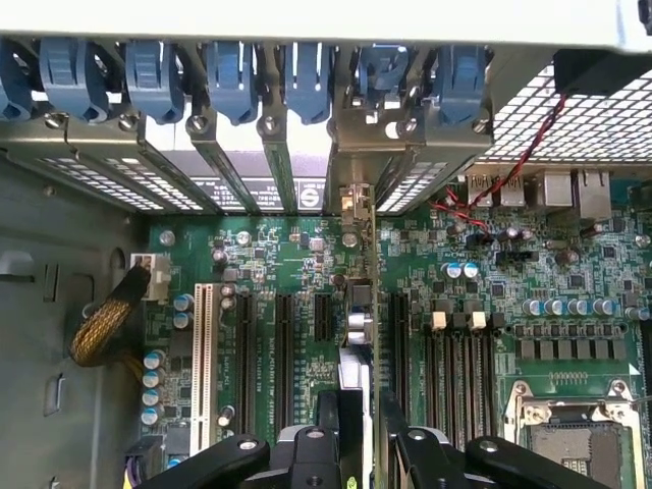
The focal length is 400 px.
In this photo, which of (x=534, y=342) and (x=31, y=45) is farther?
(x=534, y=342)

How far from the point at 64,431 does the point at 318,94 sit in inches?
6.33

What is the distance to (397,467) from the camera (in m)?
0.095

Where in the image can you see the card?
(358, 317)

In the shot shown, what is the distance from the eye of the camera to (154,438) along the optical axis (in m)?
0.202

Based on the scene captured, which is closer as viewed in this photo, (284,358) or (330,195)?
(330,195)

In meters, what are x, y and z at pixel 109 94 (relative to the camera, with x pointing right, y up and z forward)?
(-0.060, 0.043, 0.111)

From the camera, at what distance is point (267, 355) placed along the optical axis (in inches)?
8.46

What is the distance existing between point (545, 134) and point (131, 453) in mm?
230

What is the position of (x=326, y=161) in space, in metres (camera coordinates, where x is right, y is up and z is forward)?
(0.000, 0.030, 0.135)

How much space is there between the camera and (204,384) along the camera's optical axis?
0.658ft

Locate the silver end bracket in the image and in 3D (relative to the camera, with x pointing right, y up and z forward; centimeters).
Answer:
(354, 163), at (1.0, 2.9, 13.4)

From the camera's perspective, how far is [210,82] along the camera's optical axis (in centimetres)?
10.1

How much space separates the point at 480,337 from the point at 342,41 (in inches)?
7.20

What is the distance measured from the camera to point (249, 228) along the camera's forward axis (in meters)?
0.223

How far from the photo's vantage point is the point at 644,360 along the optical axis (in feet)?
0.729

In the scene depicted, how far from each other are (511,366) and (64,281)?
22.1 centimetres

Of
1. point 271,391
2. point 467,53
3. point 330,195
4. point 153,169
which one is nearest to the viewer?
point 467,53

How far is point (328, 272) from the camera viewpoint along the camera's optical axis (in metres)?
0.222
